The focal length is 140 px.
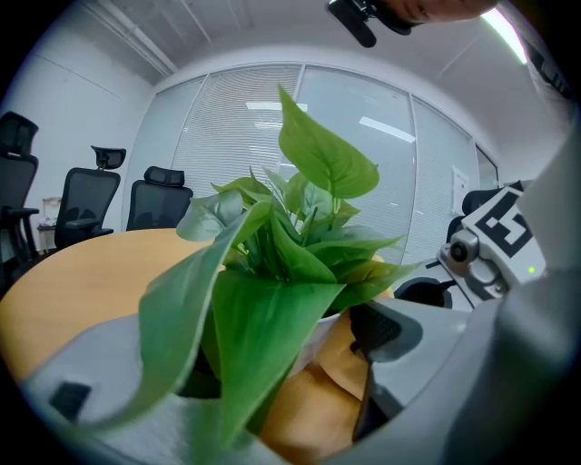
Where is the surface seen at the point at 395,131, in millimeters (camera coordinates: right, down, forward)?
(918, -872, 886)

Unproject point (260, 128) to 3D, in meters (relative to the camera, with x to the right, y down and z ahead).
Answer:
(-0.260, -0.833, 0.968)

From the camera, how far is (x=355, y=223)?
960 mm

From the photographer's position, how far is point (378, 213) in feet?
3.110

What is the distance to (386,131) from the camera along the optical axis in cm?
89.4

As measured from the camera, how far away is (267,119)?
37.74 inches

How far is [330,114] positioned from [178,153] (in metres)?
1.469

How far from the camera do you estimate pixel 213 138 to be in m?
1.000

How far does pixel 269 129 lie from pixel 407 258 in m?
1.569

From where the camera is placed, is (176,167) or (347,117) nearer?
(347,117)

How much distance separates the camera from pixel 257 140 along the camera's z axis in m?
0.977

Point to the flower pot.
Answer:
[320,331]

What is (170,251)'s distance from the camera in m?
0.306

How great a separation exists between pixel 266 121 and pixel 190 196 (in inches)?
35.44

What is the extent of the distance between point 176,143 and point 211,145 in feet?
1.610

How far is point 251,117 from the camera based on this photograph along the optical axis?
96.6 centimetres
